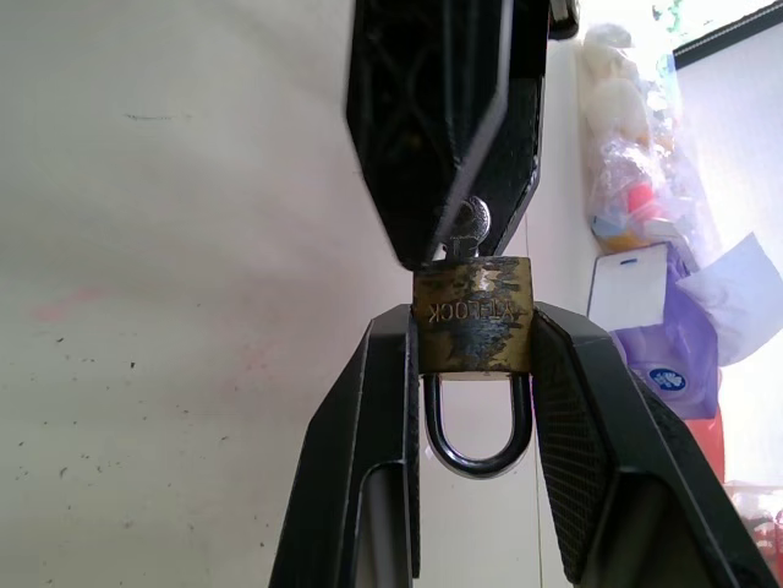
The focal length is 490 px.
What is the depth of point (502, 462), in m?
0.092
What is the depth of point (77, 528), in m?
0.111
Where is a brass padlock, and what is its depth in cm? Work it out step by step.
Pixel: (471, 303)
Edge pixels: (470, 259), (477, 376)
Size in pixels = √((477 − 470)² + (376 − 259)²) = 117 px
True size ≈ 2.2 cm
Distance = focal length × true size ÷ size in pixels = 490 × 2.2 ÷ 117 = 9.2 cm
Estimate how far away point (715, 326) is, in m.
0.372
